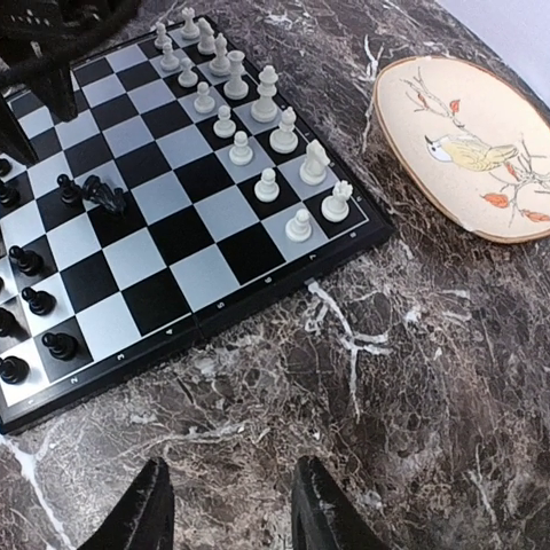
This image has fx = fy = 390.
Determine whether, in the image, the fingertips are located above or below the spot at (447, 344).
below

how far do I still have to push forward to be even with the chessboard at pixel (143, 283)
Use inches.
5.7 in

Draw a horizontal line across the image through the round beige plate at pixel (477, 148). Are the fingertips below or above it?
below

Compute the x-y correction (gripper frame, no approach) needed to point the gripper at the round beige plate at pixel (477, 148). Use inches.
right by 8.1 in, up by 2.6 in

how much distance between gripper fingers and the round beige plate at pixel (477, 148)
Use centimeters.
31.9 cm

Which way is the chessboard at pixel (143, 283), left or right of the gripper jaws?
left

